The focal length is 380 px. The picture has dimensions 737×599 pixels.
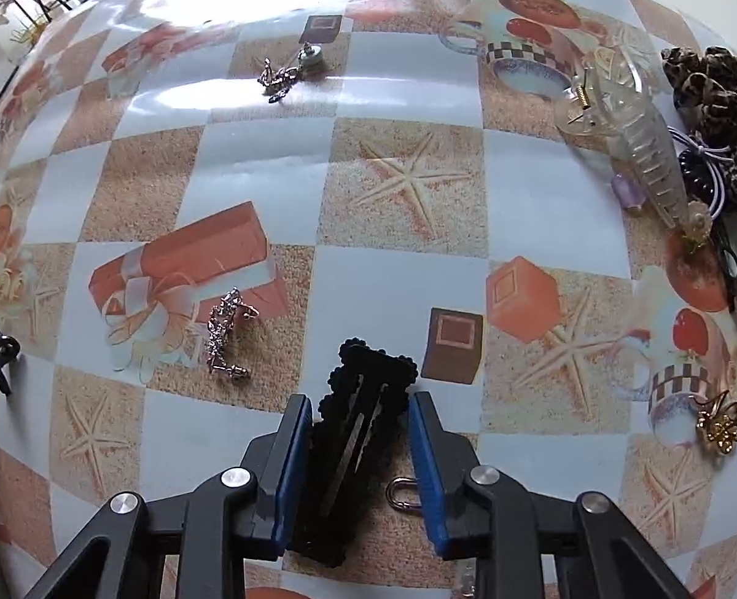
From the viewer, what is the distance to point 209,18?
0.589 feet

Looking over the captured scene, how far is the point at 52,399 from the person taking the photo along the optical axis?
136 mm

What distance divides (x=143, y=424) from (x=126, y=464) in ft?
0.074

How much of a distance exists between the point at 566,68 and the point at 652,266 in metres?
0.113

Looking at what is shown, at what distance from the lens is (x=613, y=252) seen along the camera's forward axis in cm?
13.5

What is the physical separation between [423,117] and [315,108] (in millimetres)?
49

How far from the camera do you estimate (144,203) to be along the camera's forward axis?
154 millimetres

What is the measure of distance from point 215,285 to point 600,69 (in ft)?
0.747

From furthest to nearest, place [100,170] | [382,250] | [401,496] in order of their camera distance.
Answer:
[100,170] > [382,250] > [401,496]

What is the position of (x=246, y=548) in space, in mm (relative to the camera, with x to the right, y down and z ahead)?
(-24, 49, 61)

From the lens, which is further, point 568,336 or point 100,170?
point 100,170

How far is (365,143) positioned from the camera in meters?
0.152

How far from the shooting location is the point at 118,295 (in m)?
0.145

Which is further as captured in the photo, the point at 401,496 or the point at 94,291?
the point at 94,291

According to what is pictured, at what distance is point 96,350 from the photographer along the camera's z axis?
14.0 centimetres

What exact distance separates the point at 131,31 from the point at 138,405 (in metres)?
0.267

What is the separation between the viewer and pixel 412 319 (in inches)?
5.29

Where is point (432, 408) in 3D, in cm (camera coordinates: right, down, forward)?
(1.9, 3.1, 10.5)

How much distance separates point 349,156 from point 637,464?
177mm

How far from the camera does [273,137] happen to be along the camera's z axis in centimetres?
15.6

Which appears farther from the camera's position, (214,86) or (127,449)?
(214,86)

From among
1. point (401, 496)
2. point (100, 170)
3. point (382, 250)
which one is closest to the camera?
point (401, 496)

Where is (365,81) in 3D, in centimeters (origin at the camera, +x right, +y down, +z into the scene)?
(-0.1, -10.4, 16.0)
